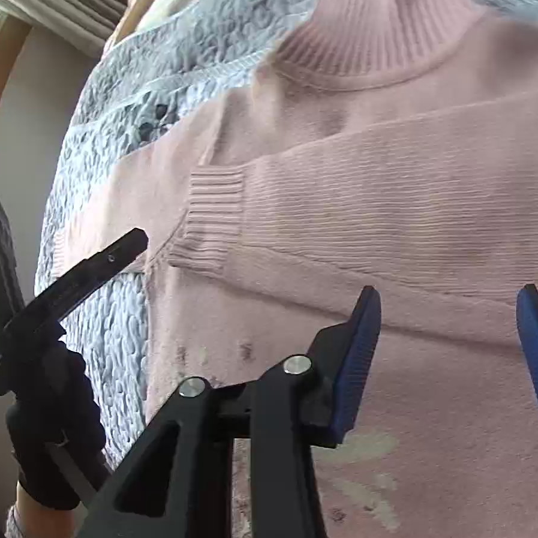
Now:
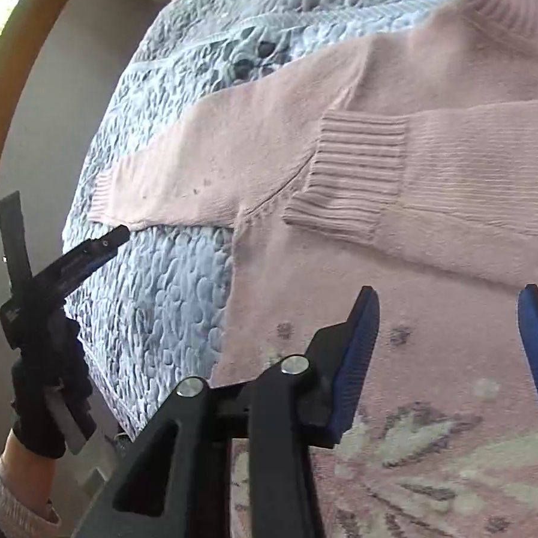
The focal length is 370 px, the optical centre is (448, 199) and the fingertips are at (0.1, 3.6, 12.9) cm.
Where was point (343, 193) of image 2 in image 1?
[207, 237]
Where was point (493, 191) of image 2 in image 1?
[299, 224]
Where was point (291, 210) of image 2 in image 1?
[173, 254]
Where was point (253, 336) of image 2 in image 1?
[164, 361]
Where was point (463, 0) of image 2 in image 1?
[274, 54]
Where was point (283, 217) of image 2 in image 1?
[169, 261]
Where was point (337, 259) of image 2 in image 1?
[207, 293]
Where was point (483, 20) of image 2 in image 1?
[290, 68]
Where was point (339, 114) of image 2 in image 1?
[201, 169]
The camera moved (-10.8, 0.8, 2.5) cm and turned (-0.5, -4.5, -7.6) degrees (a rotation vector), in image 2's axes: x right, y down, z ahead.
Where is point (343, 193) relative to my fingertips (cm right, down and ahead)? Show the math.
Match in image 1: (207, 237)
Lens distortion: too large to triangulate
Estimated depth ≈ 24.7 cm
Right of the camera ≈ -7.2 cm
Down from the camera ≈ -0.4 cm
Offset = (right, down, depth) − fingertips = (-7.2, -0.4, 24.7) − (0.1, 3.6, 12.9) = (-7.3, -4.0, 11.8) cm
If I closed now, would that point be between the fingertips? no
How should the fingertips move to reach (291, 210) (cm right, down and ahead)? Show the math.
Match in image 1: (173, 254)
Lens distortion: too large to triangulate
Estimated depth ≈ 24.3 cm
Right of the camera ≈ -11.0 cm
Down from the camera ≈ 0.7 cm
Offset = (right, down, depth) − fingertips = (-11.0, 0.7, 24.3) − (0.1, 3.6, 12.9) = (-11.1, -2.9, 11.4) cm
If I closed now, would that point be between the fingertips? no
